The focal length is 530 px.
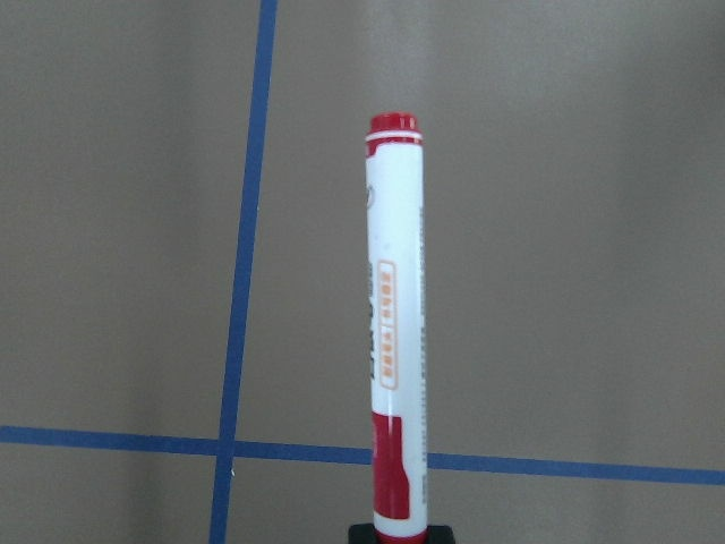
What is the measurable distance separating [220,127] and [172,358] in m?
0.14

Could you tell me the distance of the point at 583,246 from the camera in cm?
34.6

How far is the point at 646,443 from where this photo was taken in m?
0.35

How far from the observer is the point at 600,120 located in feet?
1.13

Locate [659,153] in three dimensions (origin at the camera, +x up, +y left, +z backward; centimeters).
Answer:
(8.0, -19.8, -35.0)

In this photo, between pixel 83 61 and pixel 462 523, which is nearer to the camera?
pixel 83 61

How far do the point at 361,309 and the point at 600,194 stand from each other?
17.5 centimetres

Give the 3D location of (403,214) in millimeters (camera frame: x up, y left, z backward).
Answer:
(14, -10, -125)

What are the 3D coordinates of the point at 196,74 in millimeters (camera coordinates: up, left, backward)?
(121, 101, -319)

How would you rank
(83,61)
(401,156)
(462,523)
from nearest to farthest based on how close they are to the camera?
(401,156), (83,61), (462,523)

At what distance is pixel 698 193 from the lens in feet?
1.16

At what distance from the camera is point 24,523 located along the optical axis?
314mm

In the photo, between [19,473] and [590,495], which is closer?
[19,473]

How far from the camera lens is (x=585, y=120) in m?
0.34

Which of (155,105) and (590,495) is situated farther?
(590,495)

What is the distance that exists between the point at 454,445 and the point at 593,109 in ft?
0.78

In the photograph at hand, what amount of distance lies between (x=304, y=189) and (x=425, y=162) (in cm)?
7.9

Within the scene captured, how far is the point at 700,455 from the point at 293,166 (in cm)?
33.5

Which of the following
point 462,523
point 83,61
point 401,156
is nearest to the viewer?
point 401,156

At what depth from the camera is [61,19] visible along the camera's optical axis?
31.0 cm

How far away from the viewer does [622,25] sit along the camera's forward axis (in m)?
0.34

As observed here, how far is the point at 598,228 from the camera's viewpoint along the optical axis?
34.6 cm

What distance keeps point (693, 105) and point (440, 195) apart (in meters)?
0.18
